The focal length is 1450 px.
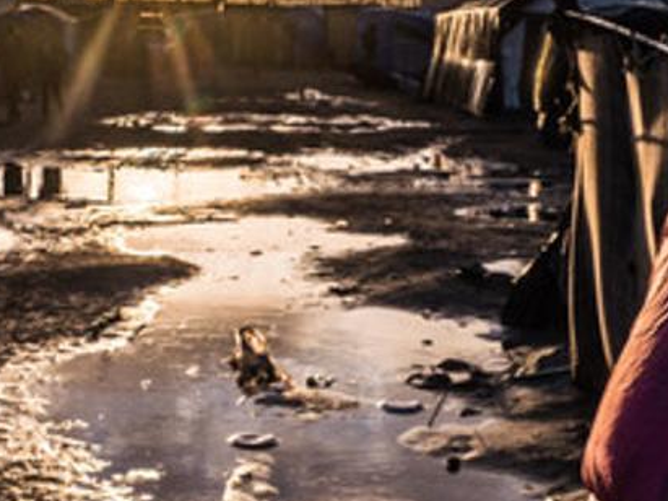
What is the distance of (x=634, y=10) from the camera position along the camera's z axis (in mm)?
14079

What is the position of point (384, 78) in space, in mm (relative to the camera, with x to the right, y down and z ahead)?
(1822, -6281, 54158)

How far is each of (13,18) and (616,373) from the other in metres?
30.8

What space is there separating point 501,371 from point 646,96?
2.18 metres

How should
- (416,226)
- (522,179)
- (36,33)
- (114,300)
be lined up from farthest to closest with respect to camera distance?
1. (36,33)
2. (522,179)
3. (416,226)
4. (114,300)

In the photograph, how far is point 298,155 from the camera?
77.2ft

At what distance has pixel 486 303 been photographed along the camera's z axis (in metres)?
10.6

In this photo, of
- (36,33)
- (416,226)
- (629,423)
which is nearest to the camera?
(629,423)

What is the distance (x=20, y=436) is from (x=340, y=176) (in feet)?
44.6

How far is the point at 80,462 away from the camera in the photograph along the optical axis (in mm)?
6400

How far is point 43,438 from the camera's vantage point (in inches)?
265

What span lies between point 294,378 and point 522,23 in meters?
28.3

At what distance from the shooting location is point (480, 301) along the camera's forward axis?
10.6 metres

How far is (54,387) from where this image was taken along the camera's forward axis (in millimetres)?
7723

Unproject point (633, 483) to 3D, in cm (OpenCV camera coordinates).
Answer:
(90, 70, 439)

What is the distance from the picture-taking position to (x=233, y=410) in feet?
24.4

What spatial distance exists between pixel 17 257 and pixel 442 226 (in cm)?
464

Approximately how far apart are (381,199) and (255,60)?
183ft

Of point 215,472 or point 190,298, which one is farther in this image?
point 190,298

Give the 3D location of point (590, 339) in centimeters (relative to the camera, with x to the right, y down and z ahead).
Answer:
(137, 48, 789)

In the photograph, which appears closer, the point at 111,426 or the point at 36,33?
the point at 111,426

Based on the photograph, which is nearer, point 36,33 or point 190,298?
point 190,298

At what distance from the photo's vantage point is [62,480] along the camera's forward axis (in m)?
6.12
